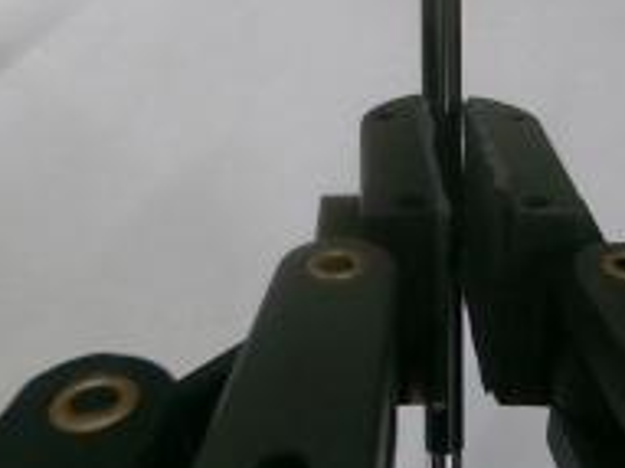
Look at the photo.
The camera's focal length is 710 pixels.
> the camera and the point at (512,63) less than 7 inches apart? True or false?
false
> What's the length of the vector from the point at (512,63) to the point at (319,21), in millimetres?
73 millimetres
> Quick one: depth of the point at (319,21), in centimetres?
26.2 centimetres
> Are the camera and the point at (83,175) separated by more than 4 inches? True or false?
true
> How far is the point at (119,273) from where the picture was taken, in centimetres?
20.8 centimetres
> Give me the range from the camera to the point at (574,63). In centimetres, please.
26.1 centimetres
